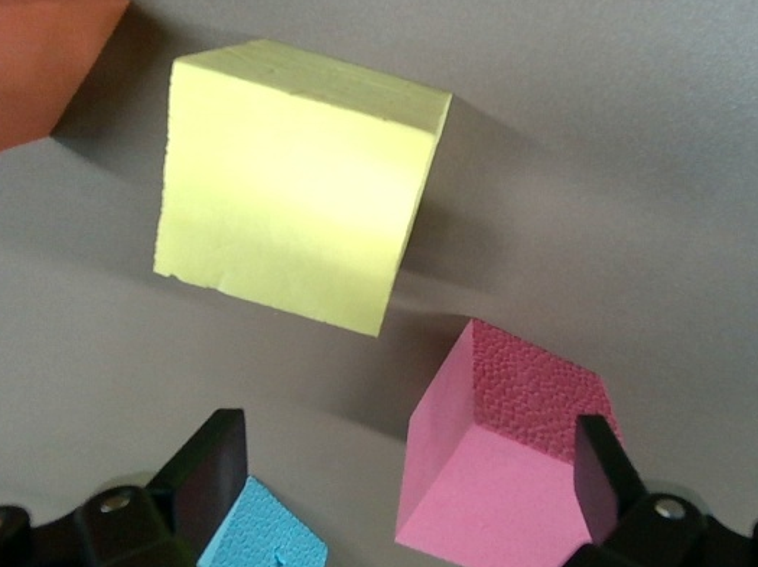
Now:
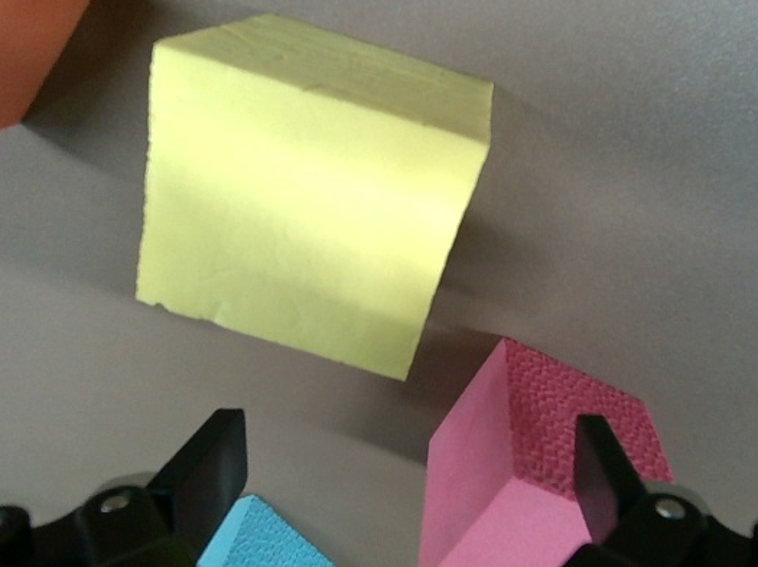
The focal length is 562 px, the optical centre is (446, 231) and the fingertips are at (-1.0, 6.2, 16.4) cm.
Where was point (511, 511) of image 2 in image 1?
[473, 456]
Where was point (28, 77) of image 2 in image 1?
[57, 96]
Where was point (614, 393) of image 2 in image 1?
[571, 366]
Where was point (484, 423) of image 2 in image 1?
[453, 389]
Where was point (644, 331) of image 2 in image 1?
[594, 309]
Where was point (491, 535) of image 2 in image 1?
[458, 480]
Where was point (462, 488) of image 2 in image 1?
[434, 446]
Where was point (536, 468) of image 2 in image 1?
[494, 418]
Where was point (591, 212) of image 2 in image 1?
[541, 203]
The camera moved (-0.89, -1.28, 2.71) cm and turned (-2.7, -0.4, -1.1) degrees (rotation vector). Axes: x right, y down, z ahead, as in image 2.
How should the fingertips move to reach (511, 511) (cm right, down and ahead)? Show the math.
Match in image 1: (473, 456)
Lens distortion: small
Corrected for the turn = (473, 456) rotated by (2.7, 0.4, 1.1) degrees = (472, 426)
Parallax in y = 426 - 511 = -85 px
Pixels from centre = 426 - 231 = 195 px
Depth = (focal length * move down - pixels from centre * move ahead) / parallax = (562 * (-1.28) - 195 * 2.71) / (-85) = (-719.36 - 528.45) / (-85) = -1247.81 / (-85) = 14.7 cm
Right of the camera = (x - centre x) * depth / focal length = (511 - 446) * 14.7 / 562 = 1.7 cm
Down from the camera = (y - centre y) * depth / focal length = (511 - 231) * 14.7 / 562 = 7.3 cm
Offset = (right, down, depth) - fingertips = (1.7, 7.3, 14.7) - (-1.0, 6.2, 16.4) = (2.7, 1.1, -1.7) cm
If I closed now, would that point be between the fingertips? maybe
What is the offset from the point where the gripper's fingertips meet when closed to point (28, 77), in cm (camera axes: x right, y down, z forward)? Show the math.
Match in image 1: (57, 96)
Lens distortion: small
Corrected for the turn = (57, 96) rotated by (2.7, 0.4, 1.1) degrees = (61, 61)
Parallax in x = 61 - 28 = 33 px
Pixels from centre = 61 - 446 = -385 px
Depth = (focal length * move right - pixels from centre * move ahead) / parallax = (562 * (-0.89) - (-385) * 2.71) / 33 = (-500.18 - (-1043.35)) / 33 = 543.17 / 33 = 16.5 cm
Right of the camera ≈ -12.5 cm
Down from the camera ≈ -4.6 cm
Offset = (right, down, depth) - fingertips = (-12.5, -4.6, 16.5) - (-1.0, 6.2, 16.4) = (-11.5, -10.8, 0.1) cm
If I closed now, would that point be between the fingertips? no
